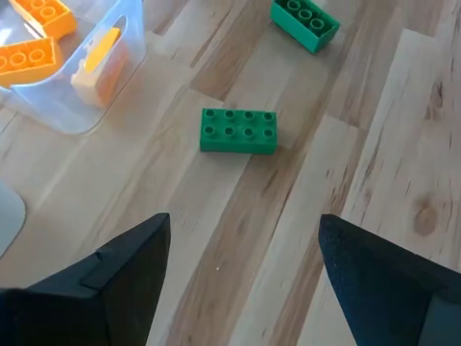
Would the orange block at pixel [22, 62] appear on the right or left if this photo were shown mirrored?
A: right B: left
A
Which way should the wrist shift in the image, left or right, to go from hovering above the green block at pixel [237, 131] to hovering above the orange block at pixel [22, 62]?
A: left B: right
A
